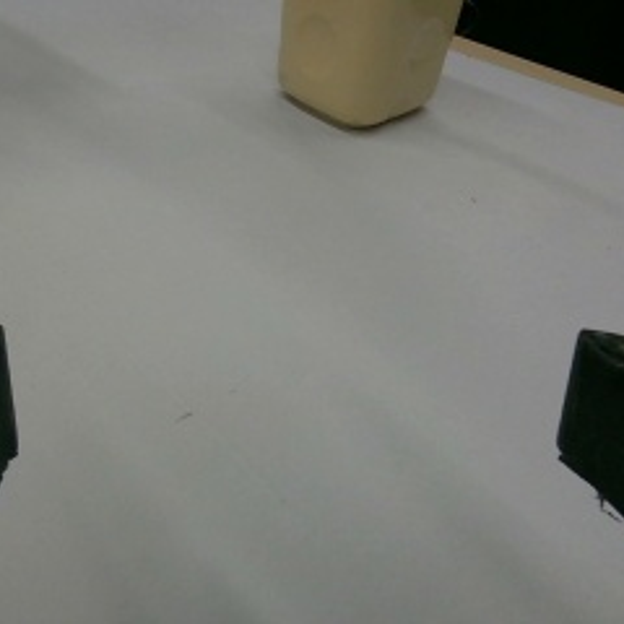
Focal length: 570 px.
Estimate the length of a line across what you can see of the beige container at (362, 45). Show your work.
Real size ≈ 9.5 cm
Opposite edges: (279, 63), (440, 63)
Size in the image = 440 - 279 = 161 px
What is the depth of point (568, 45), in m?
1.493
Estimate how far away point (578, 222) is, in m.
0.277
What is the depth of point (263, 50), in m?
0.427
